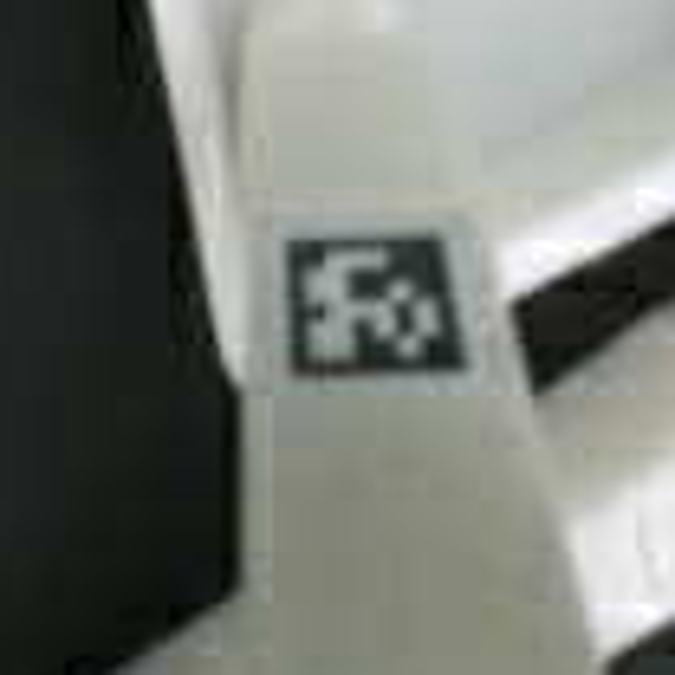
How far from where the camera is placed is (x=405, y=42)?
167mm

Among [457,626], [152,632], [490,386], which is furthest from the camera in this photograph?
[152,632]

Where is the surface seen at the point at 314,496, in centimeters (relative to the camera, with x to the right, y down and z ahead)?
(-0.2, 0.9, 10.0)

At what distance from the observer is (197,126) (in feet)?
0.581

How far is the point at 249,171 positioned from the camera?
0.463 ft

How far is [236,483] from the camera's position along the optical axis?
230mm

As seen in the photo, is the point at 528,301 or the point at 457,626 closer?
the point at 457,626

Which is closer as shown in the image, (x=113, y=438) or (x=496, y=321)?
(x=496, y=321)

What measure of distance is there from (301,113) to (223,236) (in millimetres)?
34

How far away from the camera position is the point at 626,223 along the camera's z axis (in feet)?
0.625

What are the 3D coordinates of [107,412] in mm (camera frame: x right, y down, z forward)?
(-51, 9, 222)

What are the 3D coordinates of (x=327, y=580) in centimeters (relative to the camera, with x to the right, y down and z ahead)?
(-0.1, 1.2, 9.3)

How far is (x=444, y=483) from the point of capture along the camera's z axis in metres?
0.101

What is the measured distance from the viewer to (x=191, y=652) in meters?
0.232

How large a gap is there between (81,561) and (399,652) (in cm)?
15.7

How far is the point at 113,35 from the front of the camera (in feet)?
0.665

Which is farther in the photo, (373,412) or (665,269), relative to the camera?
(665,269)

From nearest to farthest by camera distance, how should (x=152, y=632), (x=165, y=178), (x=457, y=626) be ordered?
(x=457, y=626) → (x=165, y=178) → (x=152, y=632)

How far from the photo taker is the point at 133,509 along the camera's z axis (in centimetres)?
22.9

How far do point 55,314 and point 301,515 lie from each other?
131 millimetres

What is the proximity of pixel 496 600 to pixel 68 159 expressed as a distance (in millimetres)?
140

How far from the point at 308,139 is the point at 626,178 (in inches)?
2.80

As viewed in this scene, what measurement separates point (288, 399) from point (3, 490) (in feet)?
0.443
